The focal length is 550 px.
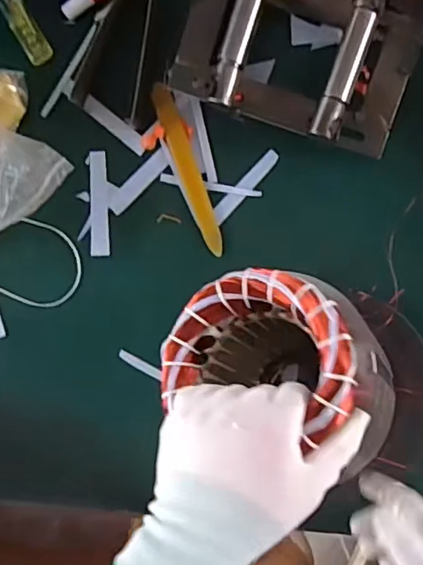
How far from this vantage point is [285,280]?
35.6 centimetres

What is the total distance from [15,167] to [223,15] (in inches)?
8.99

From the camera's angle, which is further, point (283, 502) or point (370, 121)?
point (370, 121)

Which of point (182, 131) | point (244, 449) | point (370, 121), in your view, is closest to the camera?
point (244, 449)

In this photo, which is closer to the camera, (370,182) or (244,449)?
(244,449)

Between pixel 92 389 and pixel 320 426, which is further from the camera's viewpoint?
pixel 92 389

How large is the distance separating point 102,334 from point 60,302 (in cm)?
5.3

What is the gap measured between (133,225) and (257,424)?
305 millimetres

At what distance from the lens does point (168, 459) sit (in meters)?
0.321

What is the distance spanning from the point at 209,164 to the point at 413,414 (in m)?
0.301

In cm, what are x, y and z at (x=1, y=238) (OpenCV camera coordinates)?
(-20.8, -4.1, 57.7)

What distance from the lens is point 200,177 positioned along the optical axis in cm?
53.7

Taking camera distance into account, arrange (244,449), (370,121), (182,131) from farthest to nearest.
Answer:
(182,131)
(370,121)
(244,449)

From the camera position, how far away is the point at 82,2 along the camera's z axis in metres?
0.547

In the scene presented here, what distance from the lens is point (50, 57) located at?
22.08 inches

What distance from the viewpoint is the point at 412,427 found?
19.03 inches

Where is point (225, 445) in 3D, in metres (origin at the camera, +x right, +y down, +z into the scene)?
(0.008, 0.090, 0.295)

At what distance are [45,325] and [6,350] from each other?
0.162 feet

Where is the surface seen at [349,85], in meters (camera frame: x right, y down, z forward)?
(0.117, -0.161, 0.473)

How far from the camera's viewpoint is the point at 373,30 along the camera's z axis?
0.476m

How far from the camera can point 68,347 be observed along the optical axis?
0.568 meters

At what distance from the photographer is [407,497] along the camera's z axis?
42.1 cm

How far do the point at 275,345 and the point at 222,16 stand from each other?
29.2 centimetres
